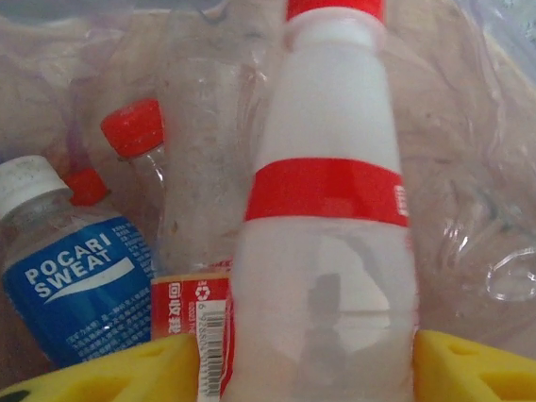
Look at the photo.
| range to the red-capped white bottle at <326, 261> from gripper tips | 29 millimeters |
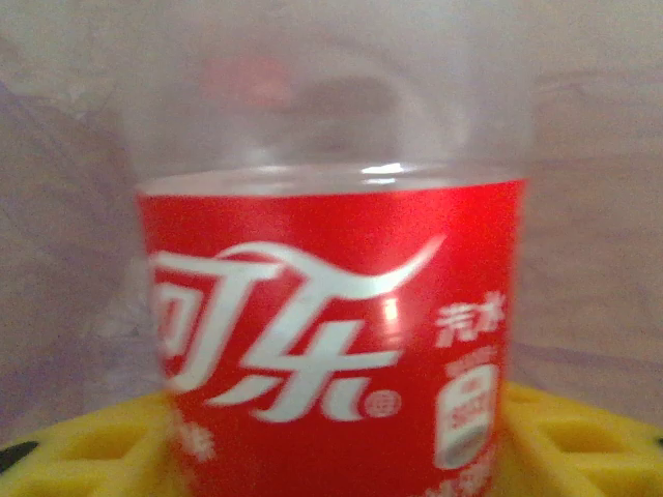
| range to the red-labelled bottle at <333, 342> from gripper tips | 45 millimeters |
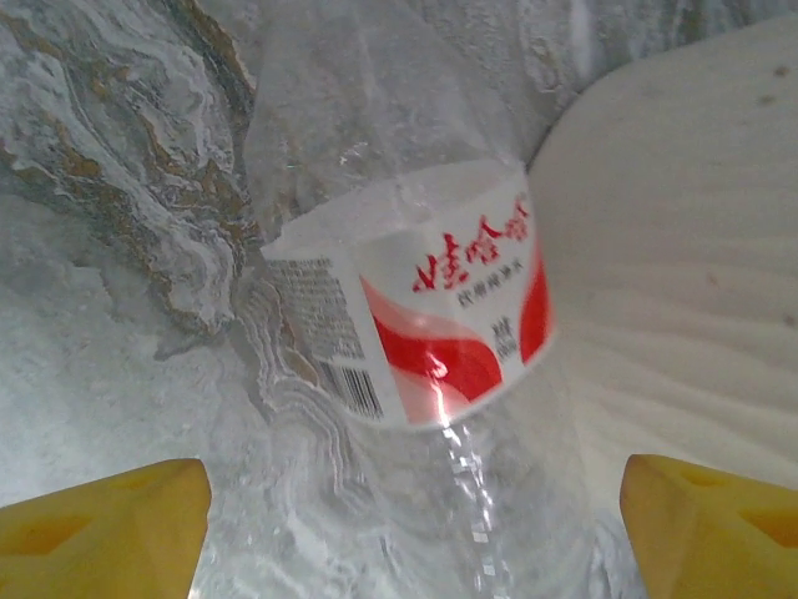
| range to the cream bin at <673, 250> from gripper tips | 98 millimeters |
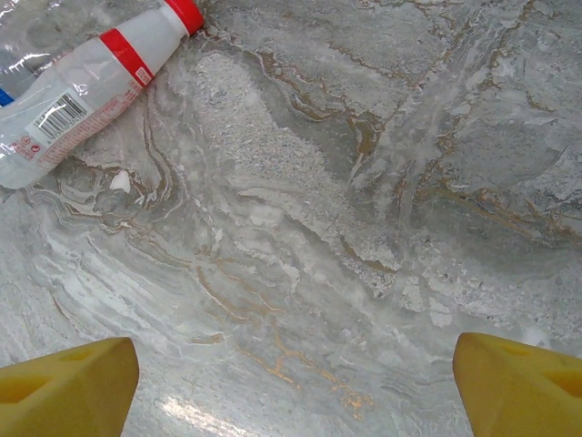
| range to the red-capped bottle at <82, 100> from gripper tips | 262 millimeters |
